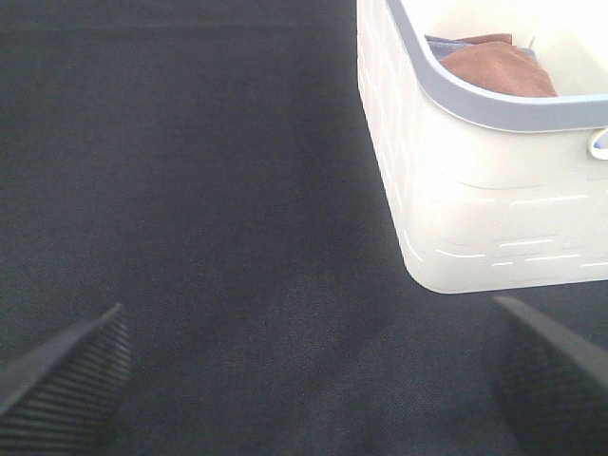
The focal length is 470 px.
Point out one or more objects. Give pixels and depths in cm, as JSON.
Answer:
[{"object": "folded brown towel", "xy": [499, 66], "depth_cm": 44.6}]

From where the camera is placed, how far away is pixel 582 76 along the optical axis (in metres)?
0.496

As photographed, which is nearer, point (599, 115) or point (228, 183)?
point (599, 115)

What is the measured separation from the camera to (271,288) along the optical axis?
41.0 centimetres

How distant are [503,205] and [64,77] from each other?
0.560 metres

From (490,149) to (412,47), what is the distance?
7.5 cm

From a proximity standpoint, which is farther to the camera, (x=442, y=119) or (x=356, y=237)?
(x=356, y=237)

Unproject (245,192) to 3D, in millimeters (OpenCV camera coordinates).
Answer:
(-60, -20, 482)

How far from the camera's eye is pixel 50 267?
43.0 centimetres

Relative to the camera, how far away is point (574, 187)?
0.939ft

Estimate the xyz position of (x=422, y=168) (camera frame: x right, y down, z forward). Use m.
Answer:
(0.078, -0.028, 0.314)

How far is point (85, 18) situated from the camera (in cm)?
70.6

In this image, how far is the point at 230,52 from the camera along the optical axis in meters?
0.642

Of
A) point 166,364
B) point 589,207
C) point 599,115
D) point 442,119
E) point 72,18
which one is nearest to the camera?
point 599,115

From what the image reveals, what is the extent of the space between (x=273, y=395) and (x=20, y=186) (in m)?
0.345

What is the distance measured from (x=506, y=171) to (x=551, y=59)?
1.168 ft

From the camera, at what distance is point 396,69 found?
1.141 feet

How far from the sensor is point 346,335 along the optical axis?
38.1cm
